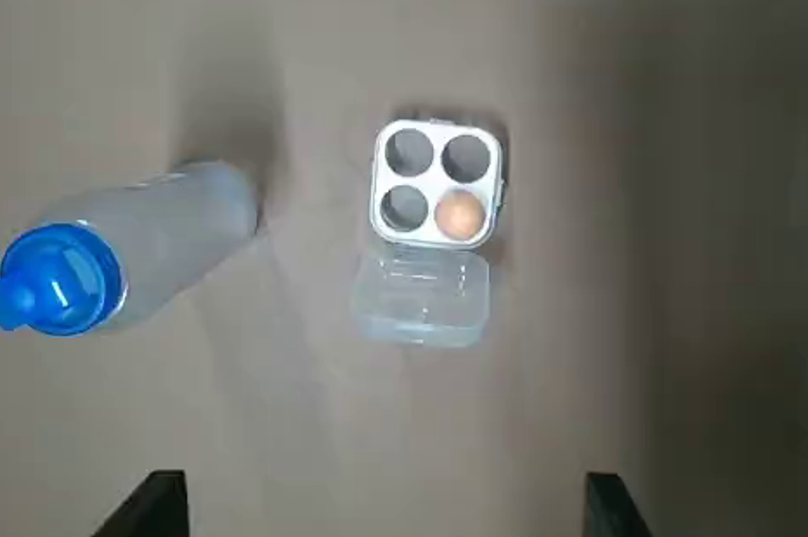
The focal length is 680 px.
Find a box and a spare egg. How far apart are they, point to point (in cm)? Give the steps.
Box: at (437, 135), depth: about 55.1 cm
Spare egg: at (462, 212), depth: about 54.8 cm
Offset in the image plane: about 6.6 cm
Depth offset = 55.1 - 54.8 = 0.3 cm
Distance = sqrt(offset in the image plane^2 + depth offset^2) = sqrt(6.6^2 + 0.3^2) = 6.6 cm
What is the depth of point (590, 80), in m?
0.563
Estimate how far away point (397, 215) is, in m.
0.582
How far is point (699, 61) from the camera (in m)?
0.555
